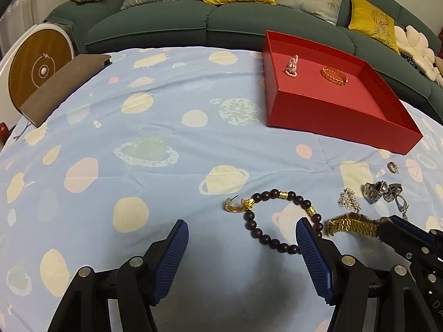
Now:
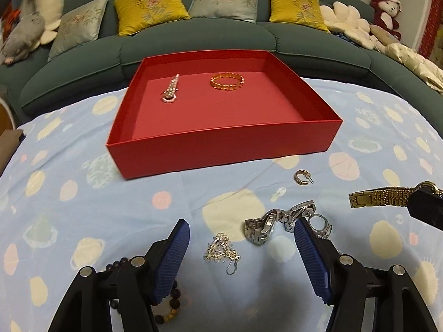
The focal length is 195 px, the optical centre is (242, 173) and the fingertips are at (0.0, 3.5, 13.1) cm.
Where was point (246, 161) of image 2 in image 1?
[357, 142]
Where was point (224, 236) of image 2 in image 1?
[351, 190]
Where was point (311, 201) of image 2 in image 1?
[400, 184]
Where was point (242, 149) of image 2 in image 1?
[357, 132]
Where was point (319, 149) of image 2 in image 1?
[401, 152]
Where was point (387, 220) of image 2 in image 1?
[435, 217]
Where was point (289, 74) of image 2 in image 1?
[383, 86]
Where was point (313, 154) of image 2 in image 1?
[397, 154]
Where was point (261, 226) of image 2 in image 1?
[377, 189]
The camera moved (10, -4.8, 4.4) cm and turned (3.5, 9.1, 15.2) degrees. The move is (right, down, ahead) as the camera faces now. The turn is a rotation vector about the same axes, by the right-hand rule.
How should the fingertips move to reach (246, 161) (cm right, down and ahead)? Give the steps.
Same point in image 1: (357, 142)
Lens distortion: too large to triangulate
Depth by eye ≈ 20.1 cm
Right of the camera = (x − centre x) × depth / focal length = (246 − 242) × 20.1 / 195 = 0.4 cm
Down from the camera = (y − centre y) × depth / focal length = (161 − 173) × 20.1 / 195 = -1.2 cm
From the fingertips = (right, down, depth) − fingertips = (0.4, -1.2, 20.1) − (0.0, 3.5, 13.1) = (0.4, -4.7, 7.0) cm
Between the fingers? no
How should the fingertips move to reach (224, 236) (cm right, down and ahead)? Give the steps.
Same point in image 1: (351, 190)
Lens distortion: too large to triangulate
Depth by eye ≈ 15.1 cm
Right of the camera ≈ -1.5 cm
Down from the camera ≈ 5.0 cm
From the fingertips = (right, down, depth) − fingertips = (-1.5, 5.0, 15.1) − (0.0, 3.5, 13.1) = (-1.5, 1.5, 2.0) cm
Between the fingers? no
